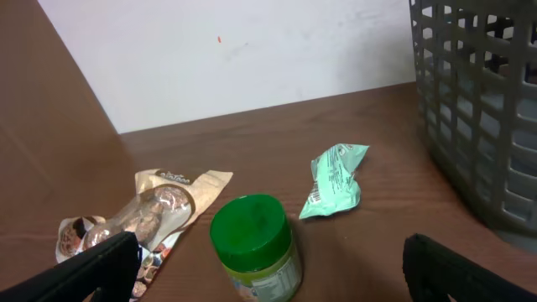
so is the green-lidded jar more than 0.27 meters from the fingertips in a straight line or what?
No
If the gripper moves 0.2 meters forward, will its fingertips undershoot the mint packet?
No
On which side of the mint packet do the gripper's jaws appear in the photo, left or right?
Left
